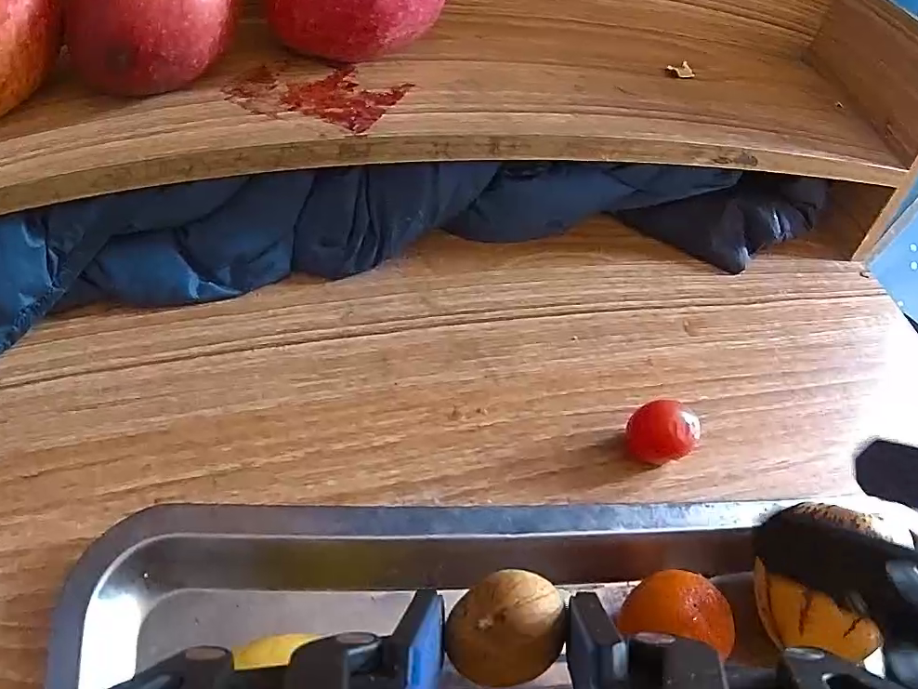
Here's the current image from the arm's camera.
| the cherry tomato observed depth | 228 millimetres |
| the steel tray @ (314, 530) / the dark blue jacket @ (128, 256) distance | 129 millimetres |
| the raised shelf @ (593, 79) z distance from camera | 258 millimetres |
| the cherry tomato est. width | 27 millimetres |
| the red stain distance from lens | 218 millimetres |
